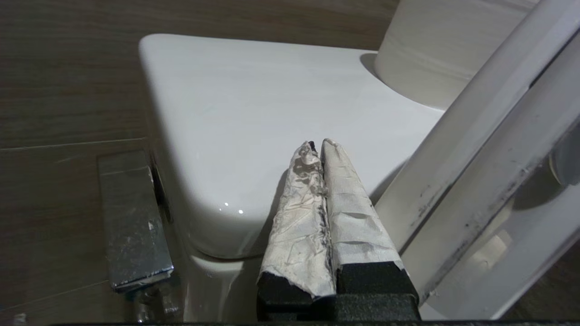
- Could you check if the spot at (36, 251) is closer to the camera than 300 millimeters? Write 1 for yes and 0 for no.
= 0
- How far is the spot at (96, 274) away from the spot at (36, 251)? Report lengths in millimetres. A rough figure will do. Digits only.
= 124
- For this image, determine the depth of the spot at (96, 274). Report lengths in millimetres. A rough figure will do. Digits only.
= 545
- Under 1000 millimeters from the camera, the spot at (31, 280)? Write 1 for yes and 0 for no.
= 1
